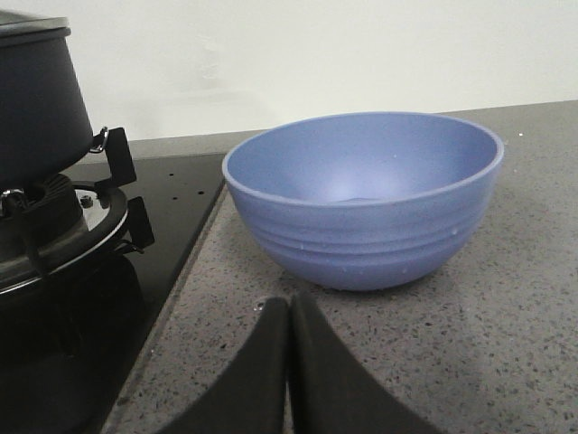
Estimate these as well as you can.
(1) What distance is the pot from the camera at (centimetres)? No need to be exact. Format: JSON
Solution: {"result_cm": 27}
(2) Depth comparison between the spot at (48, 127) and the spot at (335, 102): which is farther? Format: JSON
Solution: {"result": "spot at (335, 102)"}
